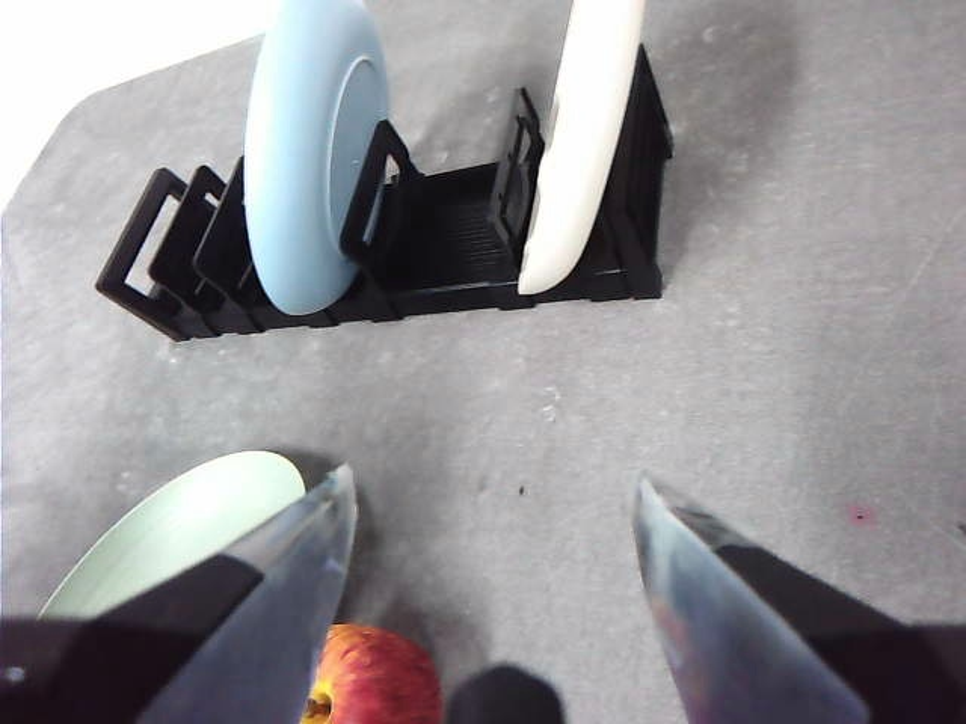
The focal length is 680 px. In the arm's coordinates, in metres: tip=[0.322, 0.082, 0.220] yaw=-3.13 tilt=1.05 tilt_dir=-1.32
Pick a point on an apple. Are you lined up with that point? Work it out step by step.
Apple: pixel (378, 679)
Going straight down, the gripper lands at: (678, 690)
Error right in the picture ≈ -0.113 m
Error up in the picture ≈ 0.002 m
Picture right, in the arm's axes = (cos(yaw), sin(yaw)) = (cos(-3.13), sin(-3.13)) = (-1.000, -0.012)
Picture up, in the arm's axes = (-sin(yaw), cos(yaw)) = (0.012, -1.000)
Move = error right * picture right + error up * picture up = -0.113 * (-1.000, -0.012) + 0.002 * (0.012, -1.000) = (0.113, -0.001) m
Target = tip + move = (0.322, 0.082) + (0.113, -0.001) = (0.435, 0.081) m
Length of the move = sqrt(0.113^2 + (-0.001)^2) = 0.113 m
Lined up (within 0.02 m)? 0.113 >= 0.02, so no
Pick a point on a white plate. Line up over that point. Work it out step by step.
White plate: pixel (581, 145)
Going straight down, the gripper lands at: (678, 690)
Error right in the picture ≈ 0.016 m (measured parallel to the ground, though from here the point appears left of the landing spot)
Error up in the picture ≈ 0.166 m
Picture right, in the arm's axes = (cos(yaw), sin(yaw)) = (cos(-3.13), sin(-3.13)) = (-1.000, -0.012)
Picture up, in the arm's axes = (-sin(yaw), cos(yaw)) = (0.012, -1.000)
Move = error right * picture right + error up * picture up = 0.016 * (-1.000, -0.012) + 0.166 * (0.012, -1.000) = (-0.014, -0.166) m
Target = tip + move = (0.322, 0.082) + (-0.014, -0.166) = (0.308, -0.084) m
Length of the move = sqrt((-0.014)^2 + (-0.166)^2) = 0.167 m
Already lined up (within 0.02 m)? 0.167 >= 0.02, so no
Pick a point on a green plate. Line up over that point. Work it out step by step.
Green plate: pixel (181, 528)
Going straight down, the gripper lands at: (678, 690)
Error right in the picture ≈ -0.298 m
Error up in the picture ≈ 0.114 m
Picture right, in the arm's axes = (cos(yaw), sin(yaw)) = (cos(-3.13), sin(-3.13)) = (-1.000, -0.012)
Picture up, in the arm's axes = (-sin(yaw), cos(yaw)) = (0.012, -1.000)
Move = error right * picture right + error up * picture up = -0.298 * (-1.000, -0.012) + 0.114 * (0.012, -1.000) = (0.299, -0.110) m
Target = tip + move = (0.322, 0.082) + (0.299, -0.110) = (0.621, -0.028) m
Length of the move = sqrt(0.299^2 + (-0.110)^2) = 0.319 m
Already lined up (within 0.02 m)? 0.319 >= 0.02, so no
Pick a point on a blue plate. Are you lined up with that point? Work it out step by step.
Blue plate: pixel (310, 151)
Going straight down, the gripper lands at: (678, 690)
Error right in the picture ≈ -0.117 m
Error up in the picture ≈ 0.224 m
Picture right, in the arm's axes = (cos(yaw), sin(yaw)) = (cos(-3.13), sin(-3.13)) = (-1.000, -0.012)
Picture up, in the arm's axes = (-sin(yaw), cos(yaw)) = (0.012, -1.000)
Move = error right * picture right + error up * picture up = -0.117 * (-1.000, -0.012) + 0.224 * (0.012, -1.000) = (0.120, -0.223) m
Target = tip + move = (0.322, 0.082) + (0.120, -0.223) = (0.442, -0.141) m
Length of the move = sqrt(0.120^2 + (-0.223)^2) = 0.253 m
Lined up (within 0.02 m)? 0.253 >= 0.02, so no
